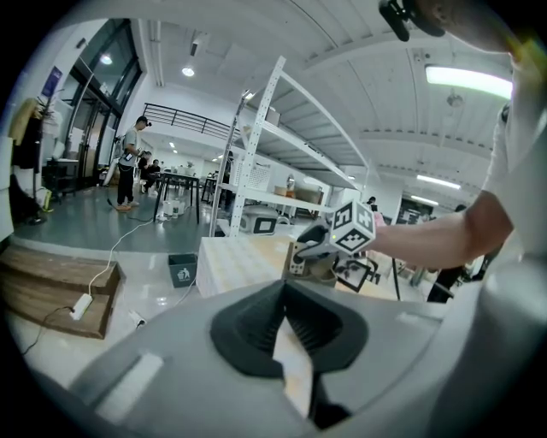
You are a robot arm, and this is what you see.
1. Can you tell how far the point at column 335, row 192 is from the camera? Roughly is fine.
About 90 in.
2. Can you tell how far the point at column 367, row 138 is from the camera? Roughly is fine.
About 86 in.
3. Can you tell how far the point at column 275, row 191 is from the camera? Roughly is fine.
About 55 in.
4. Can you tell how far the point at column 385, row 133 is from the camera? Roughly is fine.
About 75 in.
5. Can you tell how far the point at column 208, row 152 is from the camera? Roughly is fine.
About 200 in.
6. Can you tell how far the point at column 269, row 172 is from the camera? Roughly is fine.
About 44 in.
